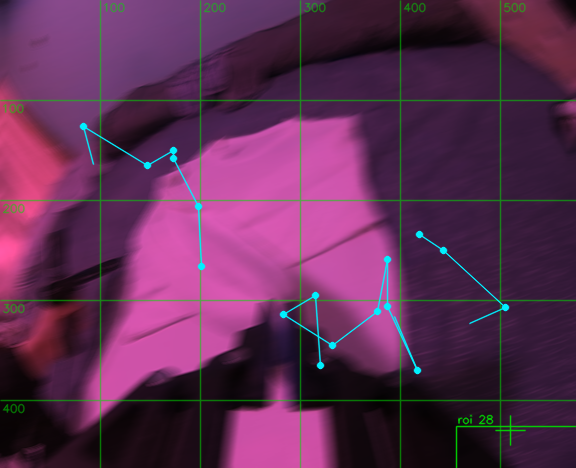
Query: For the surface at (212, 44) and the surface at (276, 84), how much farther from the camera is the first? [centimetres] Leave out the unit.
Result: 16.3
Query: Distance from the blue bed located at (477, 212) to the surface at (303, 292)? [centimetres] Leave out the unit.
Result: 22.0
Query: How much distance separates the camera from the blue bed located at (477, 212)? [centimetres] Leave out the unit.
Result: 21.6
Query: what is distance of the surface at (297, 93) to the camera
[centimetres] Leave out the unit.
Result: 58.7
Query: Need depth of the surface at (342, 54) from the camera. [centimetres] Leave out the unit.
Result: 65.0
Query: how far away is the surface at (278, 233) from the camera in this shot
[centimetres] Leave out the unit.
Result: 29.8
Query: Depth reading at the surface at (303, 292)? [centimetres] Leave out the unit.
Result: 24.6
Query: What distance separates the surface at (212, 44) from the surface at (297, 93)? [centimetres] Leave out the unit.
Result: 69.2
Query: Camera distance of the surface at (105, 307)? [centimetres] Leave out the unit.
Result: 36.5
